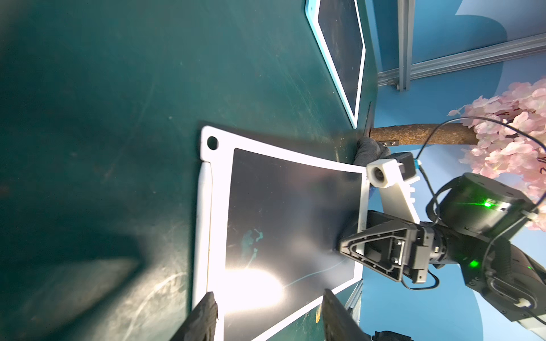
| axial distance tip to the faint scribble located at column 310, row 274 | 0.092 m |
| fingertip aim correction toward the stylus located at column 204, row 206 | Left by 0.041 m; up by 0.024 m |
| TCP to the stylus located at column 204, row 206 along tool axis | 0.038 m |
| the faint scribble located at column 310, row 274 left/right from fingers | Right by 0.047 m |
